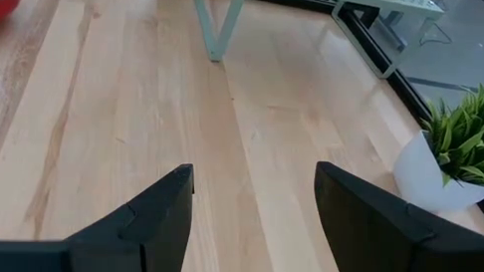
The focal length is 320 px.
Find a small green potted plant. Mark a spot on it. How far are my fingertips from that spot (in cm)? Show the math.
Where the fingertips would meet: pixel (251, 175), depth ≈ 10.9 cm
Small green potted plant: pixel (468, 158), depth ≈ 29.3 cm
Forward = object depth - fingertip depth = 29.3 - 10.9 = 18.4 cm
Right of the fingertips ≈ 21.9 cm
Down from the fingertips ≈ 1.7 cm
Straight-line distance = √(forward² + right² + down²) = √(18.4² + 21.9² + 1.7²) = 28.7 cm
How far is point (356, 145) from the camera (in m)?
0.414
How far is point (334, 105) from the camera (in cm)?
46.3
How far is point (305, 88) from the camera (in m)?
0.474
